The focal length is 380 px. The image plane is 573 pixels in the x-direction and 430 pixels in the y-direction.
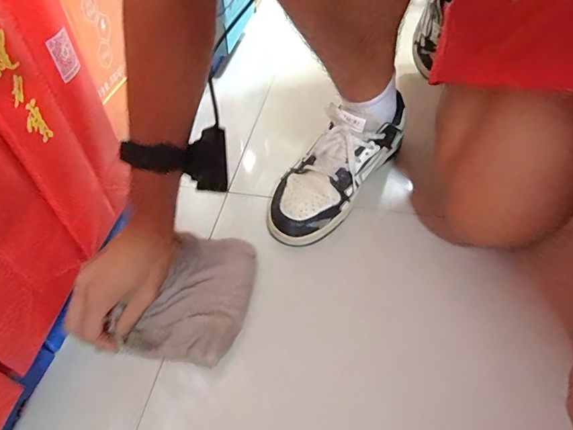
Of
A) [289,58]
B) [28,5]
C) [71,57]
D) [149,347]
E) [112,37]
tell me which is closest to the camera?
[28,5]

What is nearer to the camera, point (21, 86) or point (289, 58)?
point (21, 86)

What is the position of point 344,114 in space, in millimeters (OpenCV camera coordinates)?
(75, -131, 507)

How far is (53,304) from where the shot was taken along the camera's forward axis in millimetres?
375

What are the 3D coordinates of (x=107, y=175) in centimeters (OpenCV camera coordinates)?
(-20.9, -4.6, 43.1)

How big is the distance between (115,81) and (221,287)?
0.288m

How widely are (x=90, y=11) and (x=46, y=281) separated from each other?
29.0 cm

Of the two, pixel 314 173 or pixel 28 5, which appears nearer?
pixel 28 5

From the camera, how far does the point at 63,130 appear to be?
0.356 meters

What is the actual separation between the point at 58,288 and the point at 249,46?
544 mm

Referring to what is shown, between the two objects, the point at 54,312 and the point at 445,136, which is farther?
the point at 445,136

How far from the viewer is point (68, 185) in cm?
37.2

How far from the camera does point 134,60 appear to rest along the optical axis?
32.8 cm

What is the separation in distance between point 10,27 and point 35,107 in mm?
64

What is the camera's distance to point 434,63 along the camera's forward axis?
31.02 inches

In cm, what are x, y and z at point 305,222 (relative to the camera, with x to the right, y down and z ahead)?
(2.3, 1.0, 49.3)

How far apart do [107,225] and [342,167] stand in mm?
305

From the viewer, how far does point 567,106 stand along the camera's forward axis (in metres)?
0.435

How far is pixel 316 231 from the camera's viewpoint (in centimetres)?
50.3

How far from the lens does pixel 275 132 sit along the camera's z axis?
2.272ft

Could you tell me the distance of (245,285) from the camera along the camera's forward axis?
45.0 centimetres

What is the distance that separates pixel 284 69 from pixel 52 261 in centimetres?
56.2

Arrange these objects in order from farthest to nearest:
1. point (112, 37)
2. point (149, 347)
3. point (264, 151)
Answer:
point (264, 151), point (112, 37), point (149, 347)
